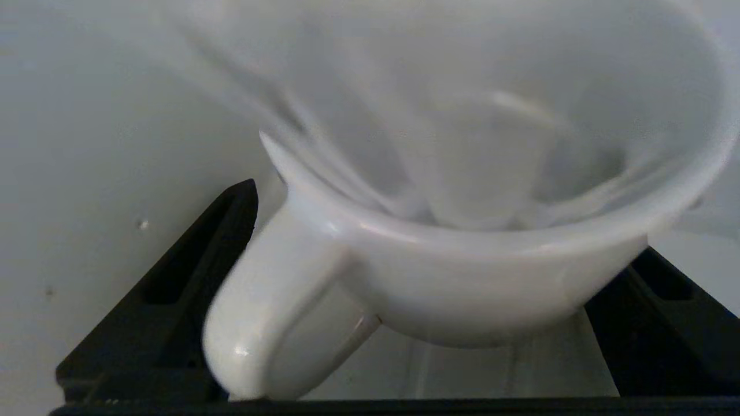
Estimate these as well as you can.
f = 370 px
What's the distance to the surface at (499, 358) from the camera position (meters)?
0.115 m or so.

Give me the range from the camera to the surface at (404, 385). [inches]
About 4.5 in from the camera.

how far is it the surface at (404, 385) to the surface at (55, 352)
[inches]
The distance is about 4.5 in.

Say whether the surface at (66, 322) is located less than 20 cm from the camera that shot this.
yes

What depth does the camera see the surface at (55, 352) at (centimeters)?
About 12.2 cm from the camera.

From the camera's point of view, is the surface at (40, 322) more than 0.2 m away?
no

